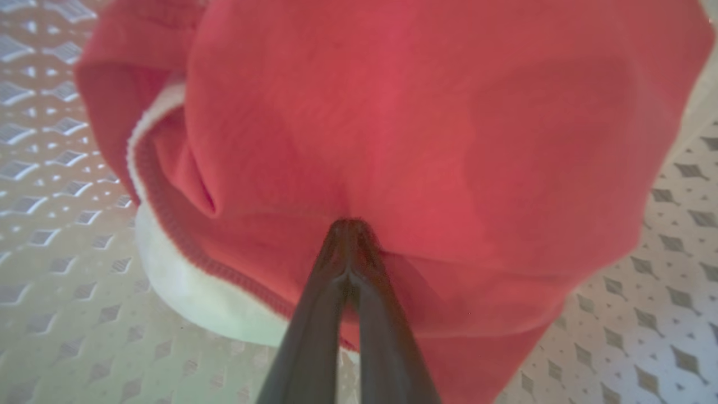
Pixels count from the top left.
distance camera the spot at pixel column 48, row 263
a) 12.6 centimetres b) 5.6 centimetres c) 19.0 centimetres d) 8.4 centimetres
c
